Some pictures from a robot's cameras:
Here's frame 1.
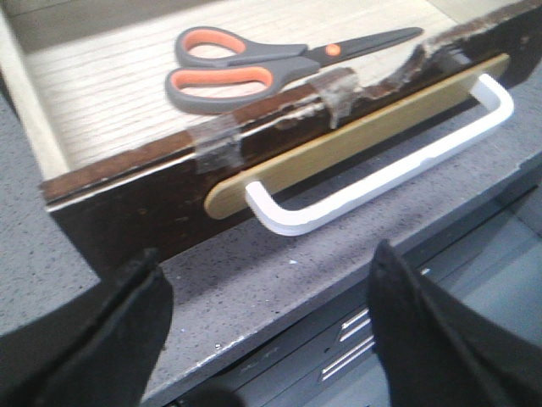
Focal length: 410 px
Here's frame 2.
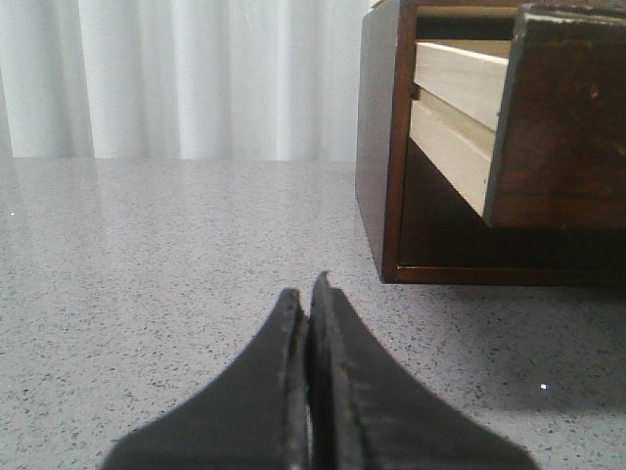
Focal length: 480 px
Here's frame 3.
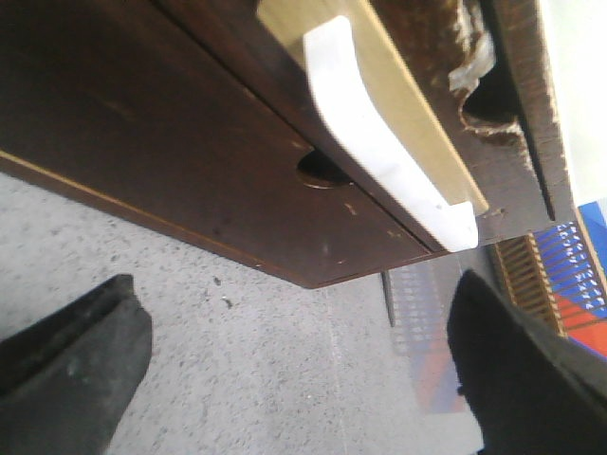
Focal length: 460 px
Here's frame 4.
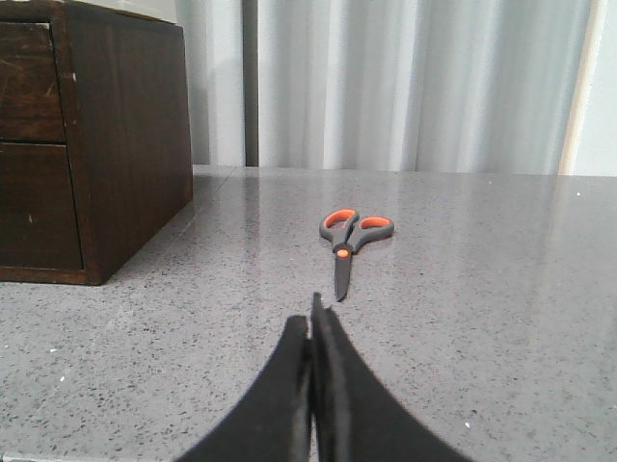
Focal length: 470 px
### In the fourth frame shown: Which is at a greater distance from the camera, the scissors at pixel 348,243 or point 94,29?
the scissors at pixel 348,243

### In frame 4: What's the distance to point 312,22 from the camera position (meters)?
Somewhere near 0.736 meters.

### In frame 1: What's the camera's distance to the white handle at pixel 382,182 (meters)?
Estimated at 0.193 meters.

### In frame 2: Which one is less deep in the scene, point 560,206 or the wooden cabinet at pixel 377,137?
Point 560,206 is nearer the lens.

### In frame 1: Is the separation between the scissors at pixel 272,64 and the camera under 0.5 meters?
yes

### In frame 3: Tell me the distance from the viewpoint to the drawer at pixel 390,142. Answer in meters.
0.149 meters, roughly.

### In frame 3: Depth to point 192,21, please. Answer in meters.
The depth is 0.138 meters.

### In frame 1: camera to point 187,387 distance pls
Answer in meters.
0.294 meters from the camera.

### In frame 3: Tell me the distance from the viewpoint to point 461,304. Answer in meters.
About 0.101 meters from the camera.

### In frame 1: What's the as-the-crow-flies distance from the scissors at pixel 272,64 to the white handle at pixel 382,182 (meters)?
Around 0.125 meters, point to point.

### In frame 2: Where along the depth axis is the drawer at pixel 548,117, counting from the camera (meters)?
The depth is 0.169 meters.

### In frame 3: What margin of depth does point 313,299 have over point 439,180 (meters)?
Roughly 0.166 meters farther from the camera.

